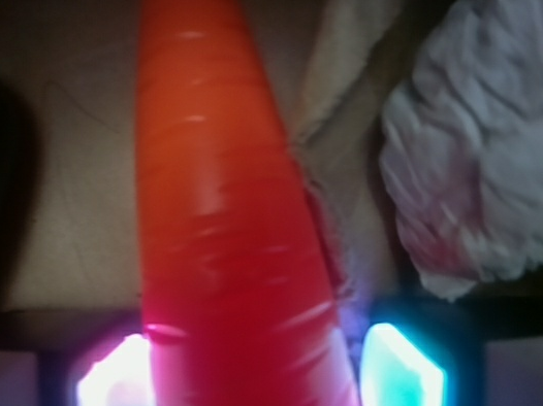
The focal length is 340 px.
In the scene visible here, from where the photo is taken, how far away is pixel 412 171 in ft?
0.156

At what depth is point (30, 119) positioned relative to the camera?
0.192ft

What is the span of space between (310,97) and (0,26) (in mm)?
62

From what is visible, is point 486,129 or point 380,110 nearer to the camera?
point 486,129

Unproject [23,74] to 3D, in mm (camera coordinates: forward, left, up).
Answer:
(59, 47, 25)

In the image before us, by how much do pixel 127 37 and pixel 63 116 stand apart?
1.9cm

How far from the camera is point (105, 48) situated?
2.40 inches

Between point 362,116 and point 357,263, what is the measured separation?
0.083 ft

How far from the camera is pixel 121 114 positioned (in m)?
0.060

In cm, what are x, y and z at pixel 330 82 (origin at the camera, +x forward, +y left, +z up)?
(5.9, -1.0, 2.1)

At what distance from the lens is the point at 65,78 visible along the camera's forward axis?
60mm

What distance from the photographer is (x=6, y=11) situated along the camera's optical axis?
60mm

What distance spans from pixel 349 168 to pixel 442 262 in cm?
2.1

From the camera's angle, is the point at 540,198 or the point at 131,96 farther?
the point at 131,96

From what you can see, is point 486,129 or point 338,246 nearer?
point 486,129

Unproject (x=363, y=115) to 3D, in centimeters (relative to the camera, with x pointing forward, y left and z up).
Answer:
(6.0, -1.6, 1.5)

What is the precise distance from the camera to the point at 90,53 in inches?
2.39

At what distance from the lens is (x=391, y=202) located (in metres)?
0.061

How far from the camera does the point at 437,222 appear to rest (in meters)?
0.047
